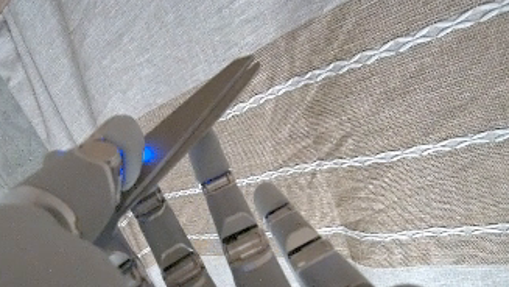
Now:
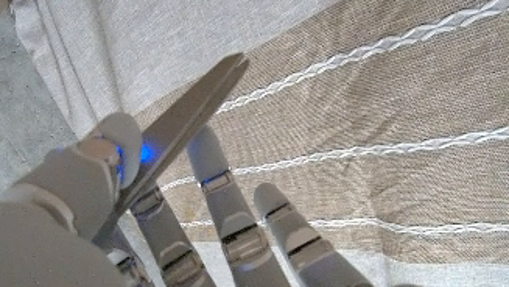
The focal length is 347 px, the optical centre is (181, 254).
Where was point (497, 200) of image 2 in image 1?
[446, 206]
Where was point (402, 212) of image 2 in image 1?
[364, 221]
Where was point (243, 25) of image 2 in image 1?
[207, 52]
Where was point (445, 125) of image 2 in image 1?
[395, 139]
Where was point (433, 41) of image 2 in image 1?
[377, 64]
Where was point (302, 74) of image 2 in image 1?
[264, 95]
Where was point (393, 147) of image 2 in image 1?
[350, 161]
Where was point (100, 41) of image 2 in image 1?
[73, 68]
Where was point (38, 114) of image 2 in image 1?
[16, 139]
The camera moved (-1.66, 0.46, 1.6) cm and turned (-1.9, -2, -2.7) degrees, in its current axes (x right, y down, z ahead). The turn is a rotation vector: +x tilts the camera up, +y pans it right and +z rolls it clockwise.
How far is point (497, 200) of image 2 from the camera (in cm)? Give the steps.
In image 1: (446, 206)
Lens distortion: small
Without the rotation = (446, 206) rotated by (1.9, 2, 2.7) degrees = (469, 206)
Disparity in x = 469 − 497 = -28 px
Pixels from centre = 469 − 181 = 288 px
Depth = (focal length × move right − pixels from centre × move ahead) / disparity = (347 × (-1.66) − 288 × 1.6) / (-28) = (-576.02 − 460.8) / (-28) = -1036.82 / (-28) = 37.0 cm
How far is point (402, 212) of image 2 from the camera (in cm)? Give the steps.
In image 1: (364, 221)
Lens distortion: small
Without the rotation = (364, 221) rotated by (1.9, 2, 2.7) degrees = (382, 218)
Disparity in x = 382 − 402 = -20 px
Pixels from centre = 382 − 181 = 201 px
Depth = (focal length × move right − pixels from centre × move ahead) / disparity = (347 × (-1.66) − 201 × 1.6) / (-20) = (-576.02 − 321.6) / (-20) = -897.62 / (-20) = 44.9 cm
